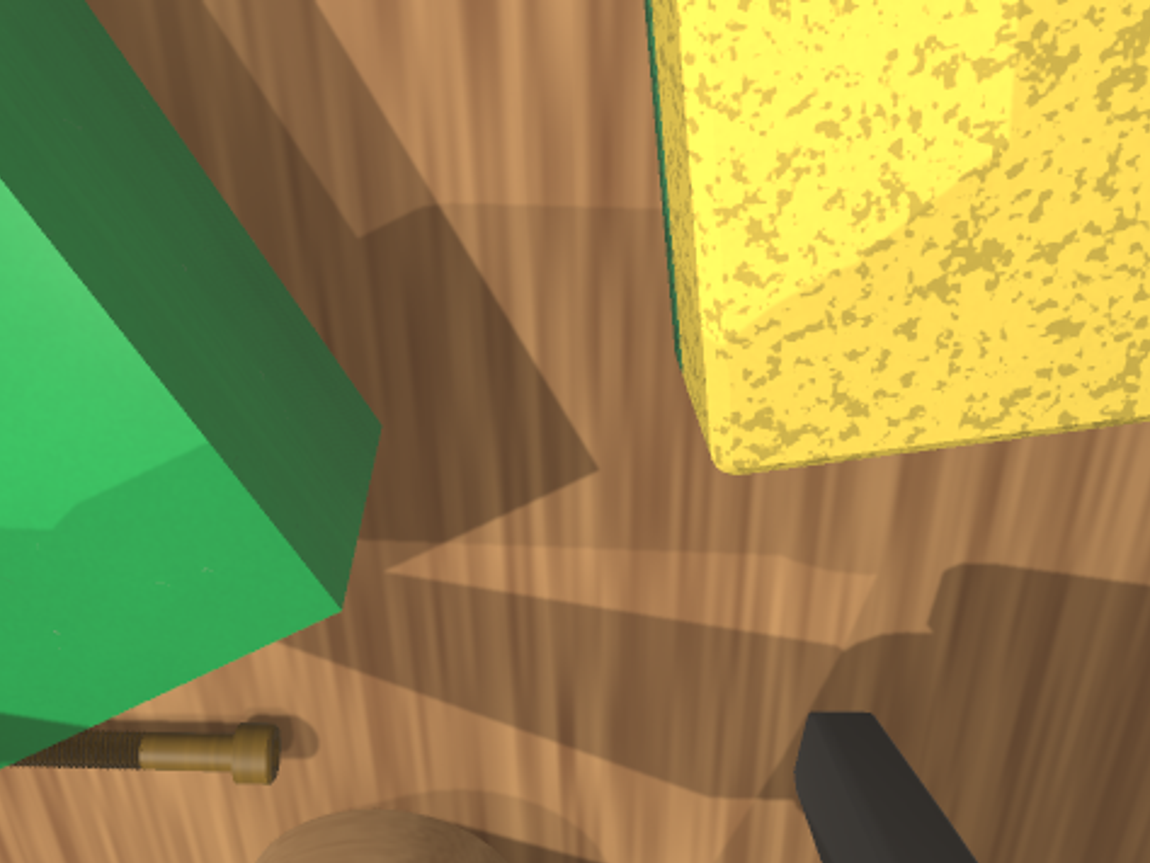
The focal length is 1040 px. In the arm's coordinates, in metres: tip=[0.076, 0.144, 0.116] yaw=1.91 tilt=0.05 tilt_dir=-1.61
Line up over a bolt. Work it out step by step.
Bolt: at (171, 752)
Spot straight below the gripper: (385, 544)
Error right in the picture ≈ -0.034 m
Error up in the picture ≈ -0.035 m
Picture right, in the arm's axes = (cos(yaw), sin(yaw)) = (cos(1.91), sin(1.91)) = (-0.333, 0.943)
Picture up, in the arm's axes = (-sin(yaw), cos(yaw)) = (-0.943, -0.333)
Move = error right × picture right + error up × picture up = -0.034 × (-0.333, 0.943) + (-0.035) × (-0.943, -0.333) = (0.044, -0.020) m
Target = tip + move = (0.076, 0.144) + (0.044, -0.020) = (0.120, 0.124) m
Distance to move = √(0.044² + (-0.020)²) = 0.048 m
Already lined up (within 0.02 m)? 0.048 ≥ 0.02, so no
